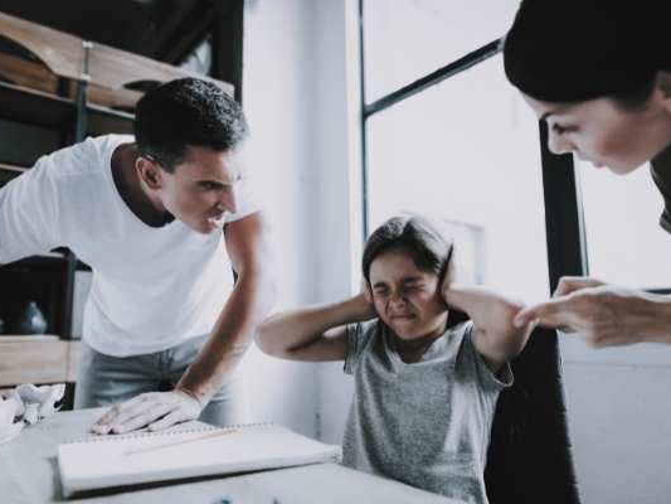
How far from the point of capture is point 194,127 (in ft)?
3.75

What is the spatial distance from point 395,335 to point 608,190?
983 millimetres

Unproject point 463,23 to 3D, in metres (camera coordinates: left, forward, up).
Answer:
(-0.59, 2.30, 1.05)

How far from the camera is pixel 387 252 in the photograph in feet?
3.76

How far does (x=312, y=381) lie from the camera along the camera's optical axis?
2763 mm

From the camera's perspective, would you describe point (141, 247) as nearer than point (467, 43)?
Yes

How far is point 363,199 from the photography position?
9.03 feet

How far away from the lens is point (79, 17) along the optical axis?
2.71 meters

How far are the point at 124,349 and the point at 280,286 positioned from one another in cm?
132

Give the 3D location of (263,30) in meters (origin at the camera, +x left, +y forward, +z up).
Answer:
(0.41, 2.84, 1.25)

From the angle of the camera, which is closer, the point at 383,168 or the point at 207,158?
the point at 207,158

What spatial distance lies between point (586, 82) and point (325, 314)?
81 cm

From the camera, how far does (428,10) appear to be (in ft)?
8.46

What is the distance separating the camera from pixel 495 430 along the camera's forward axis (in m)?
0.88

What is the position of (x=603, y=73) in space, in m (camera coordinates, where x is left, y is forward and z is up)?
(-0.28, 0.53, 0.19)

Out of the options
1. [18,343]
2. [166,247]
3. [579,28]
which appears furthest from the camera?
[18,343]

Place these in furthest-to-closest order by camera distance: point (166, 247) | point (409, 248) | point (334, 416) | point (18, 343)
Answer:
point (334, 416) → point (18, 343) → point (166, 247) → point (409, 248)

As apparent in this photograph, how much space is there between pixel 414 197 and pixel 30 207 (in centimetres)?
186

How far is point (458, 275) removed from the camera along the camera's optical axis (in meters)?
1.15

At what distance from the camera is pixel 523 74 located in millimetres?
575

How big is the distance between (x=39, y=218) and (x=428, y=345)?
1045 millimetres

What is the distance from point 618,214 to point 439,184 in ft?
3.47

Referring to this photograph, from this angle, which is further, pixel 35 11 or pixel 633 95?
pixel 35 11
